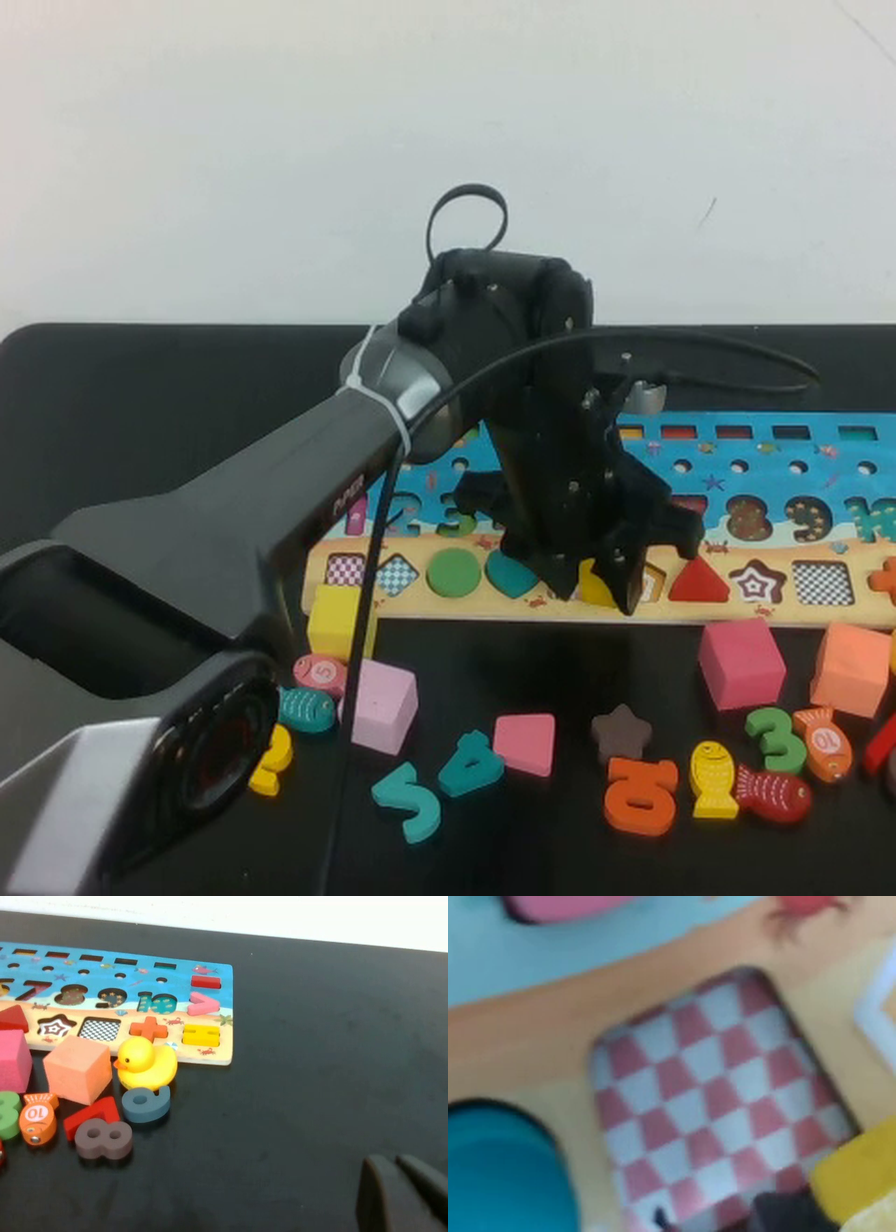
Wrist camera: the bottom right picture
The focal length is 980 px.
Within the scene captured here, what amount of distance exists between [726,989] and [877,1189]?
3.1 cm

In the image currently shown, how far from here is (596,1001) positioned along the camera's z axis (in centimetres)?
11.5

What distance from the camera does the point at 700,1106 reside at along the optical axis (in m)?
0.128

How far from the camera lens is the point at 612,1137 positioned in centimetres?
12.6

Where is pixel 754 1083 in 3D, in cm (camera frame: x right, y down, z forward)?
(1.1, 0.2, 12.9)

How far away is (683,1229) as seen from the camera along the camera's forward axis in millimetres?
133

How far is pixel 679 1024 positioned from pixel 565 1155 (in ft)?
0.070

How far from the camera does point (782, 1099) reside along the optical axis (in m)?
0.131

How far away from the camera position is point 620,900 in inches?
4.17

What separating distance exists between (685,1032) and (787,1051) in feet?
0.046

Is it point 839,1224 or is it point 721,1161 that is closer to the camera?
point 839,1224

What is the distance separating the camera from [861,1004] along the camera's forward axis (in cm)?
12.8

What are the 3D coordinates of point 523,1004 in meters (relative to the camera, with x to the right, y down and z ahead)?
(-0.017, -0.007, 0.112)

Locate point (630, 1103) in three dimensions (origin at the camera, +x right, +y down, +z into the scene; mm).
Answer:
(-5, 5, 125)

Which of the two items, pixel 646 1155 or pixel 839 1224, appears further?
pixel 646 1155

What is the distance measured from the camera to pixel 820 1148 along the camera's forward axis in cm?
13.5

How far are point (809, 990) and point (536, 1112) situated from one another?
0.037 metres

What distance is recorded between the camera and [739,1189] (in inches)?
5.26

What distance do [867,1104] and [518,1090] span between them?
1.82 inches

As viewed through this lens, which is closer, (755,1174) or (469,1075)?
(469,1075)
